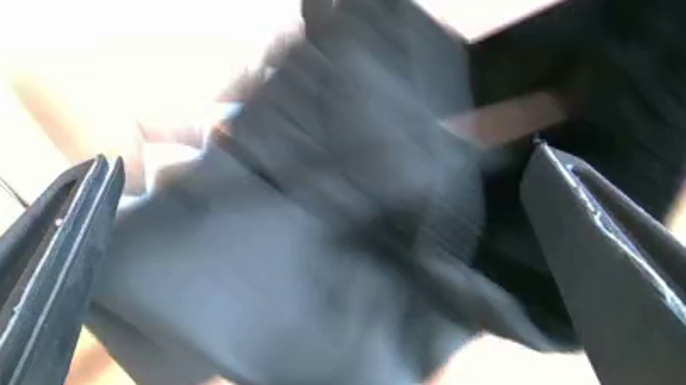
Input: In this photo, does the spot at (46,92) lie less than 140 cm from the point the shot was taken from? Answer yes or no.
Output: Yes
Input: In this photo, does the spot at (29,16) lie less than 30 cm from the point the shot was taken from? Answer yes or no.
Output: No
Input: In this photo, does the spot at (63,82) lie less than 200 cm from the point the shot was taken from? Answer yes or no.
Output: Yes
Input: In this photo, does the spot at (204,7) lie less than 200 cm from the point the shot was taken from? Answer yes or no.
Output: Yes
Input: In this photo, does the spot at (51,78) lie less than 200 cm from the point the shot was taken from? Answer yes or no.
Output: Yes
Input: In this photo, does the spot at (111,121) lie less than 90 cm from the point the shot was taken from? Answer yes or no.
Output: No
